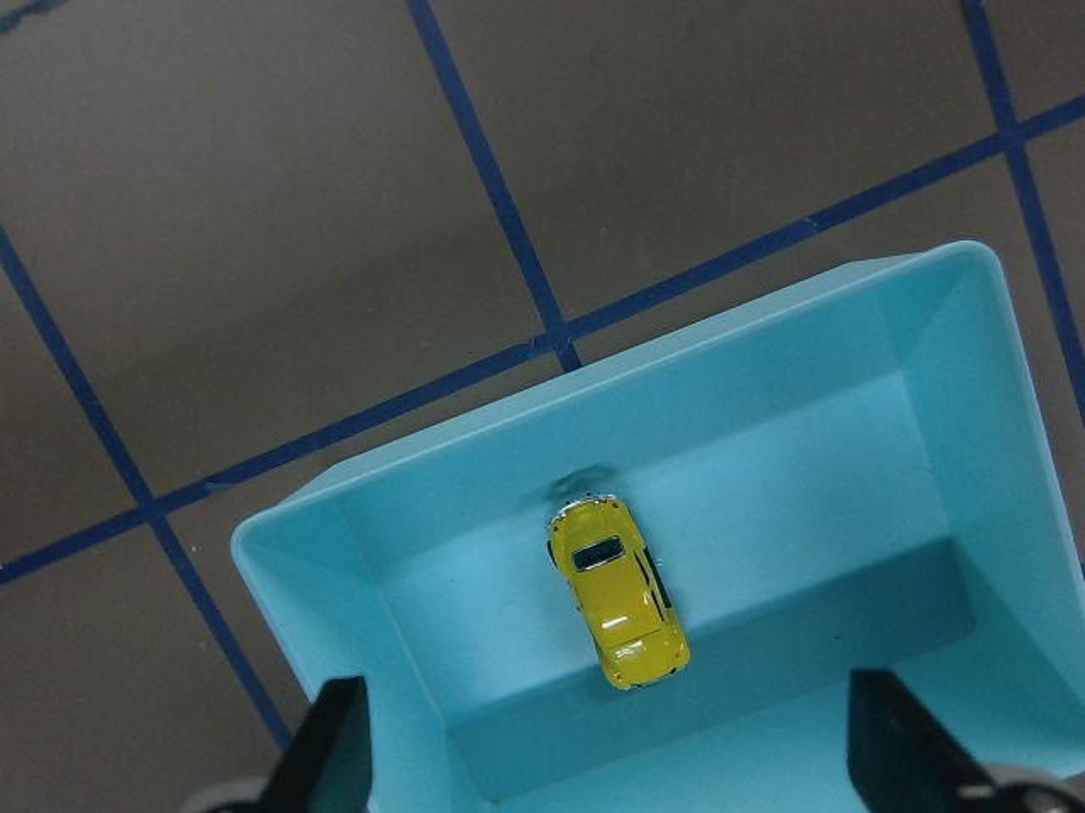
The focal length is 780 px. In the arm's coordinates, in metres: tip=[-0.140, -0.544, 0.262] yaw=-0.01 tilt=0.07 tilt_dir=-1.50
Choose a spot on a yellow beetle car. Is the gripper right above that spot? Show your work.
Yellow beetle car: at (597, 546)
Where the gripper would land: (567, 439)
Gap right in the image ≈ 0.013 m
Gap up in the image ≈ -0.049 m
Image right, in the arm's axes = (cos(yaw), sin(yaw)) = (cos(-0.01), sin(-0.01)) = (1.000, -0.010)
Image up, in the arm's axes = (-sin(yaw), cos(yaw)) = (0.010, 1.000)
Move = gap right × image right + gap up × image up = 0.013 × (1.000, -0.010) + (-0.049) × (0.010, 1.000) = (0.013, -0.049) m
New position = tip + move = (-0.140, -0.544) + (0.013, -0.049) = (-0.127, -0.593) m
Distance to move = √(0.013² + (-0.049)²) = 0.051 m
Lined up (within 0.02 m)? 0.051 ≥ 0.02, so no
